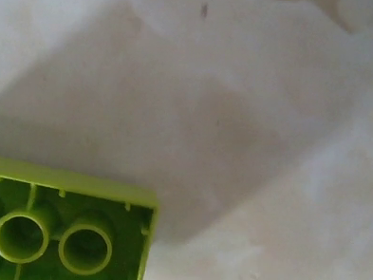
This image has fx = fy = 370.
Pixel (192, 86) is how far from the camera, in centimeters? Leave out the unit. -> 11.4
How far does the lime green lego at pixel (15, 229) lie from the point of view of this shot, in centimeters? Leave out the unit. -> 10.2
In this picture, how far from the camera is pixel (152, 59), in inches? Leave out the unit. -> 4.4
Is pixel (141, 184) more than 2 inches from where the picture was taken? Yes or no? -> Yes.
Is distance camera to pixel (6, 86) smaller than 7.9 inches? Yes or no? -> Yes.
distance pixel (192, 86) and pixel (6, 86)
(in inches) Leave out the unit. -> 2.1
